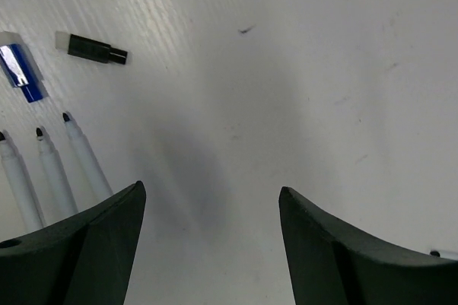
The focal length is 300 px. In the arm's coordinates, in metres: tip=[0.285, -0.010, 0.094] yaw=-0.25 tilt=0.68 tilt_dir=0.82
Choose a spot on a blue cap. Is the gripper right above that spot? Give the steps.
Blue cap: at (11, 57)
Where the gripper would land: (177, 148)
Offset right in the image ≈ -0.094 m
Offset up in the image ≈ 0.065 m
Image right, in the arm's axes = (cos(yaw), sin(yaw)) = (cos(-0.25), sin(-0.25)) = (0.969, -0.247)
Image up, in the arm's axes = (-sin(yaw), cos(yaw)) = (0.247, 0.969)
Move = offset right · image right + offset up · image up = -0.094 · (0.969, -0.247) + 0.065 · (0.247, 0.969) = (-0.075, 0.086) m
Goal = tip + move = (0.285, -0.010) + (-0.075, 0.086) = (0.210, 0.076) m
Length of the move = √((-0.075)² + 0.086²) = 0.114 m
Lined up (within 0.02 m)? 0.114 ≥ 0.02, so no
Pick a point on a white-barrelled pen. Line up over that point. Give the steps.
White-barrelled pen: at (55, 173)
Where the gripper would land: (177, 148)
Offset right in the image ≈ -0.084 m
Offset up in the image ≈ -0.010 m
Image right, in the arm's axes = (cos(yaw), sin(yaw)) = (cos(-0.25), sin(-0.25)) = (0.969, -0.247)
Image up, in the arm's axes = (-sin(yaw), cos(yaw)) = (0.247, 0.969)
Move = offset right · image right + offset up · image up = -0.084 · (0.969, -0.247) + (-0.010) · (0.247, 0.969) = (-0.084, 0.011) m
Goal = tip + move = (0.285, -0.010) + (-0.084, 0.011) = (0.201, 0.001) m
Length of the move = √((-0.084)² + 0.011²) = 0.085 m
Already lined up (within 0.02 m)? 0.085 ≥ 0.02, so no
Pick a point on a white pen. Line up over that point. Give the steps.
White pen: at (11, 163)
Where the gripper would land: (177, 148)
Offset right in the image ≈ -0.108 m
Offset up in the image ≈ 0.000 m
Image right, in the arm's axes = (cos(yaw), sin(yaw)) = (cos(-0.25), sin(-0.25)) = (0.969, -0.247)
Image up, in the arm's axes = (-sin(yaw), cos(yaw)) = (0.247, 0.969)
Move = offset right · image right + offset up · image up = -0.108 · (0.969, -0.247) + 0.000 · (0.247, 0.969) = (-0.105, 0.027) m
Goal = tip + move = (0.285, -0.010) + (-0.105, 0.027) = (0.180, 0.017) m
Length of the move = √((-0.105)² + 0.027²) = 0.108 m
Already lined up (within 0.02 m)? 0.108 ≥ 0.02, so no
